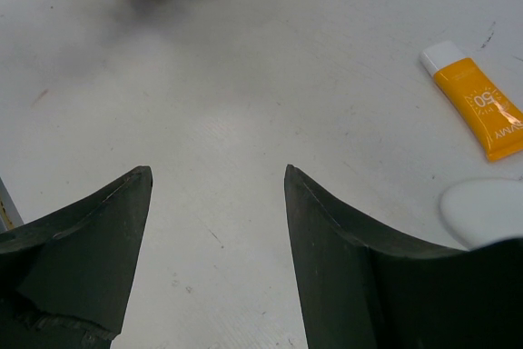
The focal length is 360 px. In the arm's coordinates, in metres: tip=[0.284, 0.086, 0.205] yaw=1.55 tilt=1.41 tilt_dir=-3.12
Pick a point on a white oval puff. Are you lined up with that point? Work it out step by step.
White oval puff: pixel (486, 214)
Going straight down, the gripper lands at: (288, 257)
Gap right in the image ≈ 0.157 m
Gap up in the image ≈ 0.022 m
Image right, in the arm's axes = (cos(yaw), sin(yaw)) = (cos(1.55), sin(1.55)) = (0.021, 1.000)
Image up, in the arm's axes = (-sin(yaw), cos(yaw)) = (-1.000, 0.021)
Move = gap right × image right + gap up × image up = 0.157 × (0.021, 1.000) + 0.022 × (-1.000, 0.021) = (-0.019, 0.157) m
Goal = tip + move = (0.284, 0.086) + (-0.019, 0.157) = (0.265, 0.243) m
Distance to move = √((-0.019)² + 0.157²) = 0.158 m
Lined up (within 0.02 m)? 0.158 ≥ 0.02, so no
